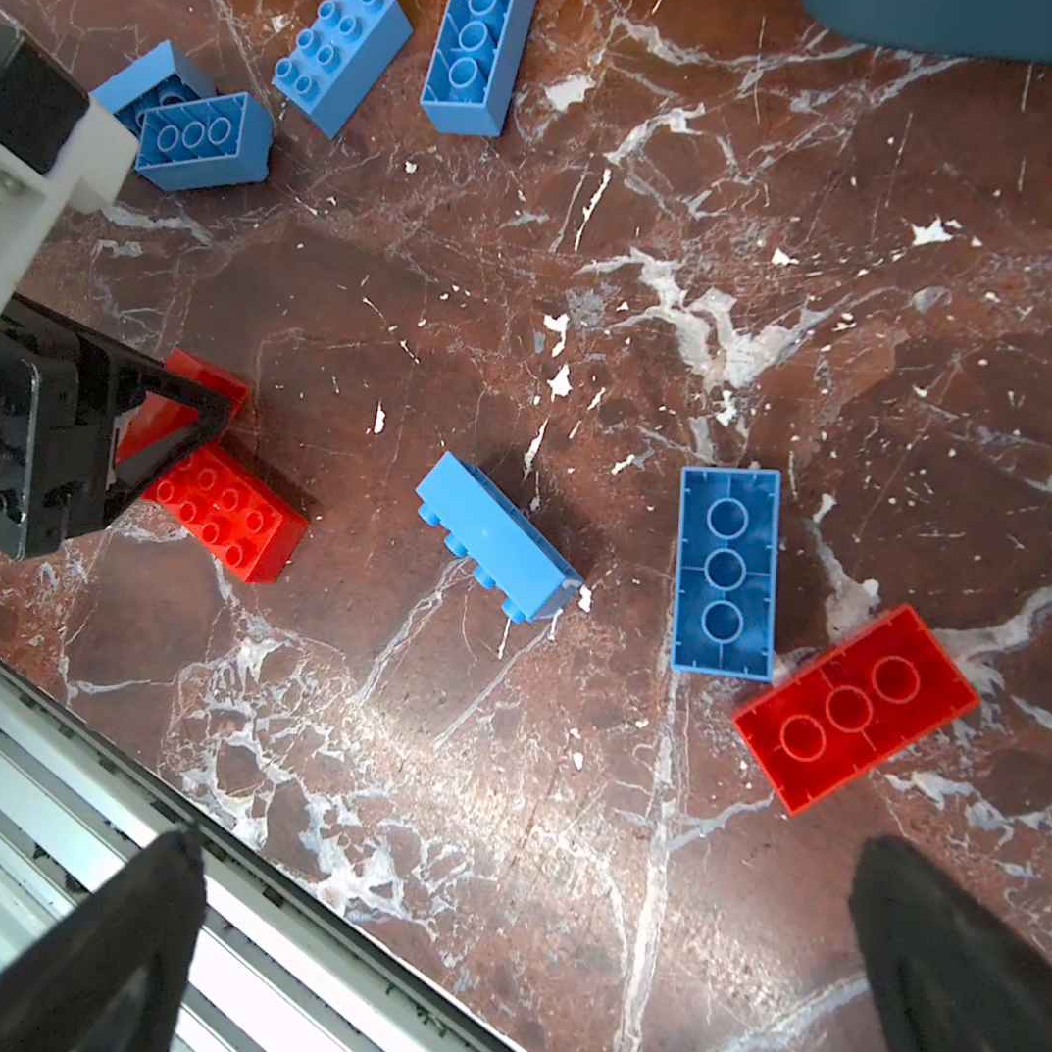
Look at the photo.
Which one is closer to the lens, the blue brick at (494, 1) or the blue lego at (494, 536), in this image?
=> the blue lego
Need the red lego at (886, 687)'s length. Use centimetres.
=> 6.3cm
